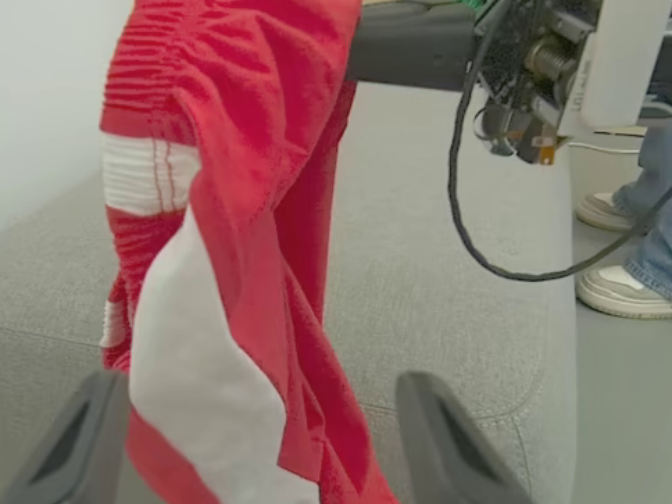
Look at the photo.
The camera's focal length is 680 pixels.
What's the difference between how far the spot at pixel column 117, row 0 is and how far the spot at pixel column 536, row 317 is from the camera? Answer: 61.5 cm
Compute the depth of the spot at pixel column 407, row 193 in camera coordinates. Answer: 69.9 cm
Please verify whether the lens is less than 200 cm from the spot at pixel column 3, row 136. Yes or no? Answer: yes
